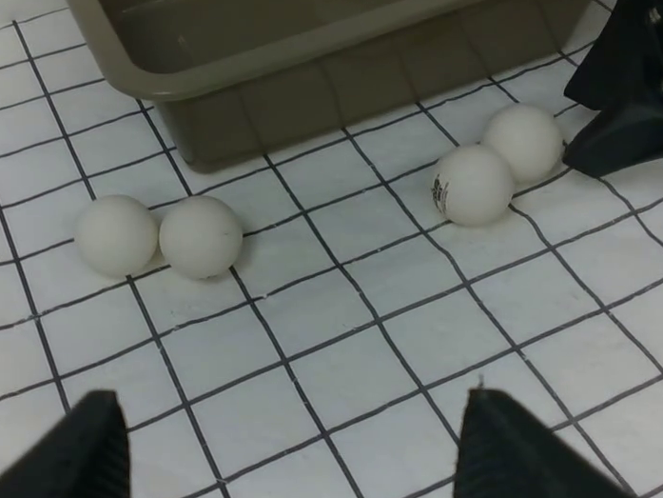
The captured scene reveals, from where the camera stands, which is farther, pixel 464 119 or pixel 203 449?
pixel 464 119

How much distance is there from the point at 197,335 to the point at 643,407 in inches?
7.88

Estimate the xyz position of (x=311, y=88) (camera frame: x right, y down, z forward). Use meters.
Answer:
(-0.010, -0.082, 0.436)

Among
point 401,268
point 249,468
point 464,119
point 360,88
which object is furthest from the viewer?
point 464,119

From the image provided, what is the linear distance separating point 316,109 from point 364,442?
0.18 meters

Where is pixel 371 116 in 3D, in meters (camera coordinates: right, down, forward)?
(0.023, -0.077, 0.499)

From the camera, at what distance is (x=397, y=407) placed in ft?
1.25

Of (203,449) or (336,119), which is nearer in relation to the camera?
(203,449)

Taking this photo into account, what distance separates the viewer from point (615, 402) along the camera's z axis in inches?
15.11

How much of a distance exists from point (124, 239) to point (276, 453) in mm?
127

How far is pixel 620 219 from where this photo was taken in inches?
17.80

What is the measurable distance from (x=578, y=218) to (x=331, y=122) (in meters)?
0.14

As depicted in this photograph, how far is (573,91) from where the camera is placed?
437 millimetres

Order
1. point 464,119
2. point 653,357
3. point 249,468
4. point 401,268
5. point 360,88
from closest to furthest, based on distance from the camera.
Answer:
point 249,468, point 653,357, point 401,268, point 360,88, point 464,119

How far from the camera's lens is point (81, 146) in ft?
1.61

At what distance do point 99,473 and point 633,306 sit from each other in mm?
361

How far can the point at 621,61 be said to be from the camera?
0.39 meters

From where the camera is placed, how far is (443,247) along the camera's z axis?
439mm

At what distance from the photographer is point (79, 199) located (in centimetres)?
46.2

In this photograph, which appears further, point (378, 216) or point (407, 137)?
point (407, 137)

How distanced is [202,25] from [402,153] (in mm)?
166

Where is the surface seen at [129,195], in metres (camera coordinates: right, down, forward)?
(-0.110, -0.029, 0.463)

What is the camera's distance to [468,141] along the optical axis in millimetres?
489
